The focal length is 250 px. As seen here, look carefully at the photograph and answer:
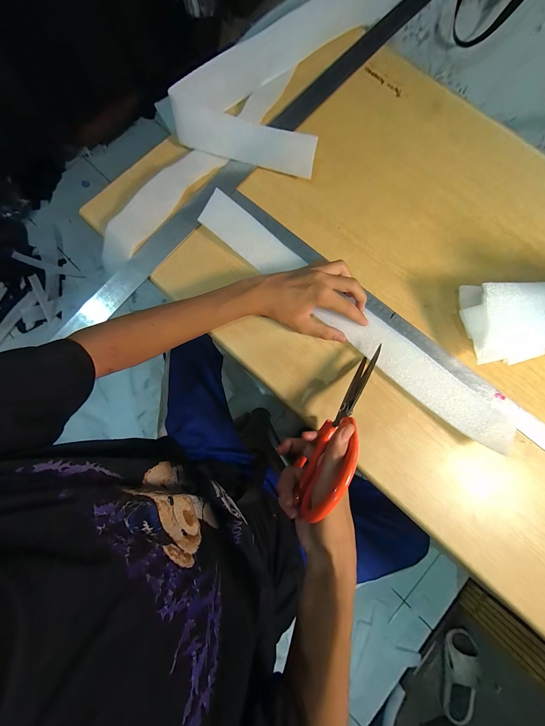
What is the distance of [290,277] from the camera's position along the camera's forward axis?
0.30 meters

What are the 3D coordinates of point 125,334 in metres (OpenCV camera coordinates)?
(-0.174, -0.033, 0.295)

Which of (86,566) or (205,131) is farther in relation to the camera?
(205,131)

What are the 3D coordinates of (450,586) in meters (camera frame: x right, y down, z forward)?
(0.672, 0.845, 0.946)

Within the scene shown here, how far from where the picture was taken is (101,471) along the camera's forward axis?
265 millimetres

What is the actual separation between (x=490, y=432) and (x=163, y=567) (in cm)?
37.5

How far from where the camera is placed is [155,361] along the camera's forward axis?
96.7cm

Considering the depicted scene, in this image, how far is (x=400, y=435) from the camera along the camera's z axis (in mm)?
320

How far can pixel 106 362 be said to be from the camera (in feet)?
0.99

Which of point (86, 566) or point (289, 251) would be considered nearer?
point (86, 566)

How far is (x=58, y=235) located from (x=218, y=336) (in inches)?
56.01

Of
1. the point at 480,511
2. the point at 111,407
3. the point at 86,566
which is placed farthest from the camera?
the point at 111,407

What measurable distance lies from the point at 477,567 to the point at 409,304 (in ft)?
1.08

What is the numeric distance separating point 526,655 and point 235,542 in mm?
1118

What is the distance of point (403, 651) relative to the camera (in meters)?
0.92

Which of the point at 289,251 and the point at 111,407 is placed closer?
the point at 289,251

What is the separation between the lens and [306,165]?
14.25 inches

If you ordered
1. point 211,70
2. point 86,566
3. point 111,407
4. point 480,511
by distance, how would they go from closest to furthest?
point 86,566 → point 480,511 → point 211,70 → point 111,407

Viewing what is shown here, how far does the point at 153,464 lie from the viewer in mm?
319

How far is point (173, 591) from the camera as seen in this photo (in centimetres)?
18.2

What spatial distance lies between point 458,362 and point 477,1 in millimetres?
1228

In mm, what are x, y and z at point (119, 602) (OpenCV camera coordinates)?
(-93, 145, 151)

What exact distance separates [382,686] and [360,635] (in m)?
0.19
